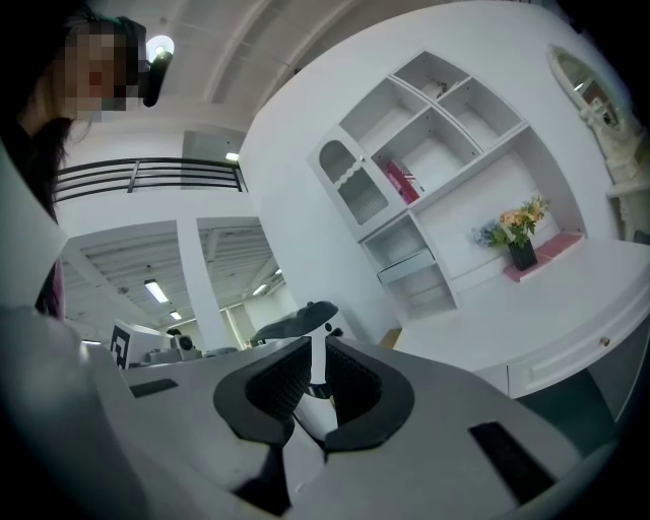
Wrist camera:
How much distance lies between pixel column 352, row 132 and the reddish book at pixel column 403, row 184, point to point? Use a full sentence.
In the real scene, pixel column 352, row 132 and the reddish book at pixel column 403, row 184 are separated by 50.2 centimeters, point to point.
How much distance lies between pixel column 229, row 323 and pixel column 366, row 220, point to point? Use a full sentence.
In the real scene, pixel column 229, row 323 and pixel column 366, row 220 are separated by 761.1 centimeters, point to point.
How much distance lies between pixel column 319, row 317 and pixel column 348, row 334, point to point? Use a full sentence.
In the real scene, pixel column 319, row 317 and pixel column 348, row 334 are separated by 27.8 centimeters, point to point.
